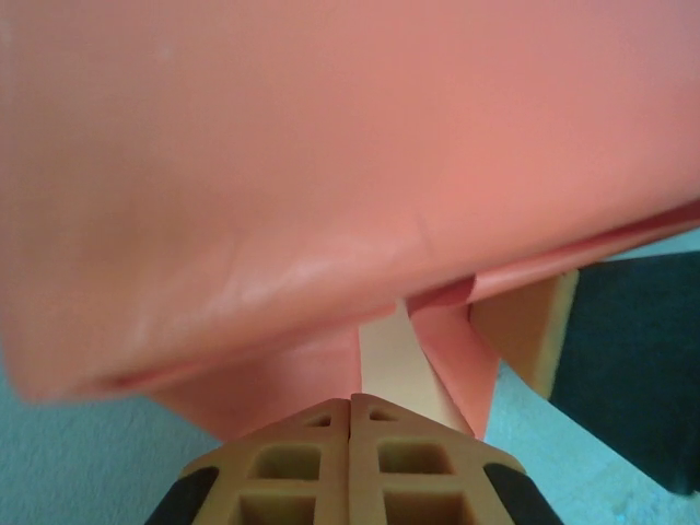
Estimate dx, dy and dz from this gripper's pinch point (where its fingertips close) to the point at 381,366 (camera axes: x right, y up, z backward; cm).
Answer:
(1.0, 0.3, -3.2)

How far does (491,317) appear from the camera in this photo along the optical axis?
13.3cm

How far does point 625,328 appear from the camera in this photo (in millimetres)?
100

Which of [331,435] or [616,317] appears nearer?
[331,435]

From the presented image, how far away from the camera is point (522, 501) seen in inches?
2.14

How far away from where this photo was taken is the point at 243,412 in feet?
0.341

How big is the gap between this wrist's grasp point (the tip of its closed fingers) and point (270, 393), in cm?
2.4

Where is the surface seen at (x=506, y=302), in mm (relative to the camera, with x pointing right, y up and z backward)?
(48, -13, -127)

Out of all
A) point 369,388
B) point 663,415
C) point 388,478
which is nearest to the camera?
point 388,478

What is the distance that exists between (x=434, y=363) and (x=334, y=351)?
38 mm

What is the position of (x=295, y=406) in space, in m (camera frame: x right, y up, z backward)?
(-0.013, -0.038, -0.109)

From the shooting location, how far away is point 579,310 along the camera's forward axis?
0.108 m

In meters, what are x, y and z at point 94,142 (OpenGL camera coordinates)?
(-0.047, 0.022, -0.079)

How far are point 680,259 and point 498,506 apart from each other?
0.074m

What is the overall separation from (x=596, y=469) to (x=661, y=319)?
10.9 centimetres

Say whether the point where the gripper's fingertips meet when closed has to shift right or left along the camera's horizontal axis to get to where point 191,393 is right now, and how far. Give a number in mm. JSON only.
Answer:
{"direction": "left", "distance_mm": 37}

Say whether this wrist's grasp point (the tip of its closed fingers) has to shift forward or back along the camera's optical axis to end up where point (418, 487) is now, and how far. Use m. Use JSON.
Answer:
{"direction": "back", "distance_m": 0.035}

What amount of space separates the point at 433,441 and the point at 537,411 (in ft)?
0.355

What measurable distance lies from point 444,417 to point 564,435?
6.4 centimetres

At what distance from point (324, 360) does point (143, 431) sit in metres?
0.045

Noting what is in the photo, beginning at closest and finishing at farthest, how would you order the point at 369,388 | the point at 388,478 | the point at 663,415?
the point at 388,478, the point at 663,415, the point at 369,388

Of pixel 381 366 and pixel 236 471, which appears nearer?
pixel 236 471

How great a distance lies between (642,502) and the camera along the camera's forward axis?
0.606 feet

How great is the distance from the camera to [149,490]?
94mm

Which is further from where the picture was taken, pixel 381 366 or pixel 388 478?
pixel 381 366

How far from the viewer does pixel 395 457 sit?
7.2 centimetres

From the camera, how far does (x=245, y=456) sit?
0.067 metres
